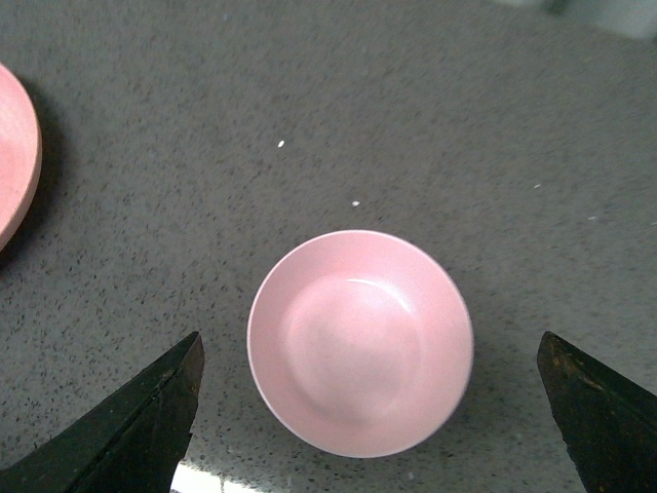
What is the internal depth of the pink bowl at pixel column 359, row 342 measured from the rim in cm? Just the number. 4.1
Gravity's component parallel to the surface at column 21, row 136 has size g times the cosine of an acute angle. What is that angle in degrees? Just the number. 47
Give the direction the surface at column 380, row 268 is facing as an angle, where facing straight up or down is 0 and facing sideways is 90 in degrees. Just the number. 68
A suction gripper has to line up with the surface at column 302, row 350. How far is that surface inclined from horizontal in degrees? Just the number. 8
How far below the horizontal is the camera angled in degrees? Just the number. 67
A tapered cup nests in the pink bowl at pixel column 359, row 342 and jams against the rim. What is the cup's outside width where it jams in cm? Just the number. 11.6
